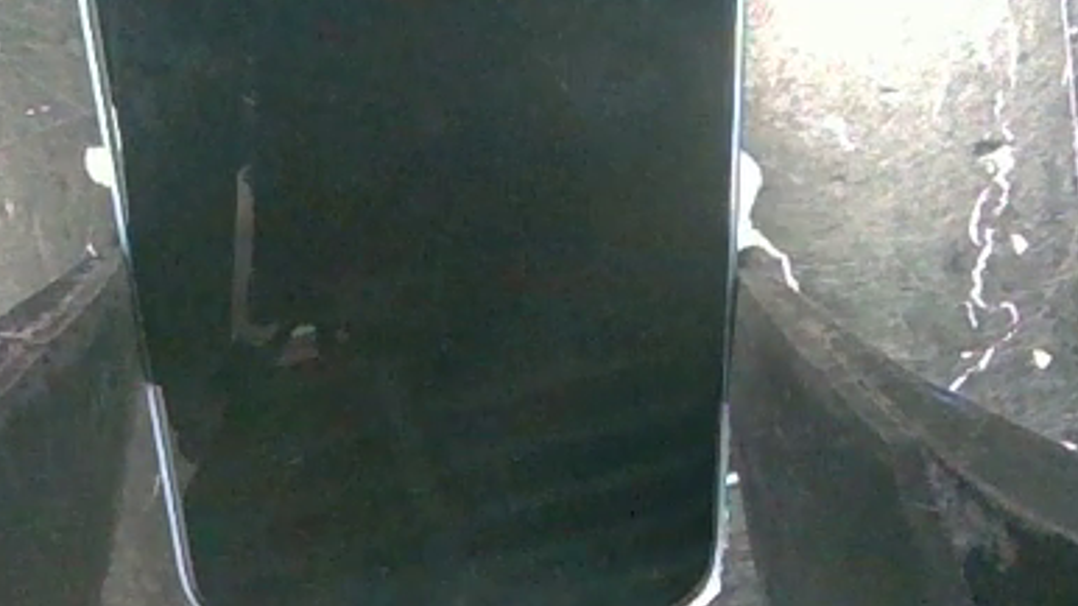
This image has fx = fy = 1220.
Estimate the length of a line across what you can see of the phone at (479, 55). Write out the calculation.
Physical size: about 6.9 cm
Opposite edges: (104, 55), (735, 55)
Size in the image = 735 - 104 = 631 px
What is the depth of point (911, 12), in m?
0.140
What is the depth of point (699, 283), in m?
0.141
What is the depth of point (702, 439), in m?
0.148
